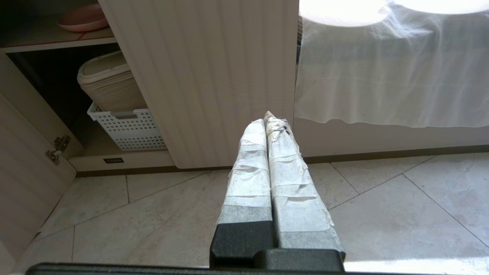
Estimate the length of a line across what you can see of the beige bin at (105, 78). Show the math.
Actual size ~ 18.0 cm
Endpoints: (96, 57), (120, 111)
Size in the image = sqrt((120 - 96)**2 + (111 - 57)**2) = 59 px
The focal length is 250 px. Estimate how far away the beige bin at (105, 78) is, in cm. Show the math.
Depth = focal length * actual size / size in the image = 250 * 18.0 / 59 = 76.3 cm
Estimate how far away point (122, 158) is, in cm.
87.9
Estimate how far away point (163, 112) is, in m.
0.702
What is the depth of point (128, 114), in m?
0.795
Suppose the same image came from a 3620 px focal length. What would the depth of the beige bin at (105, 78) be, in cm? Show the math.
Depth = focal length * actual size / size in the image = 3620 * 18.0 / 59 = 1104.4 cm
